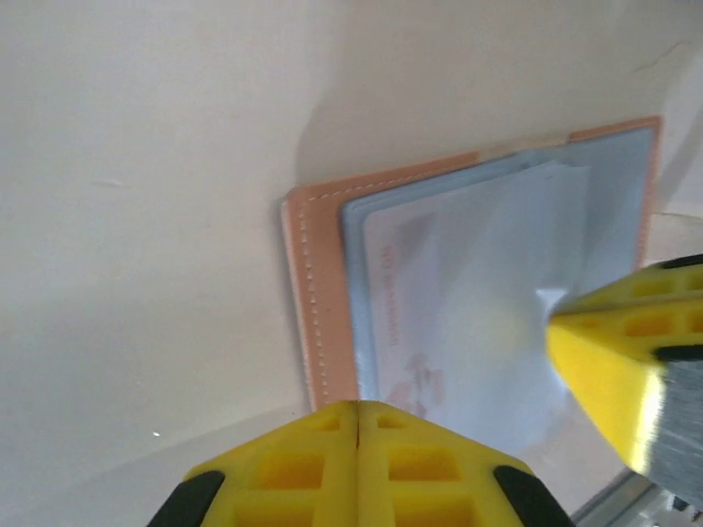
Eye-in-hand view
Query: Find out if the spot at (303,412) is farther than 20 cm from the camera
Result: No
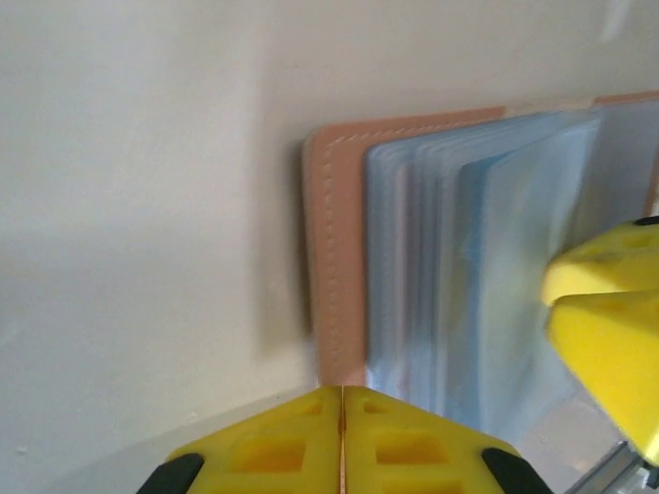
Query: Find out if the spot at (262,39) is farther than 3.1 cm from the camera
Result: Yes
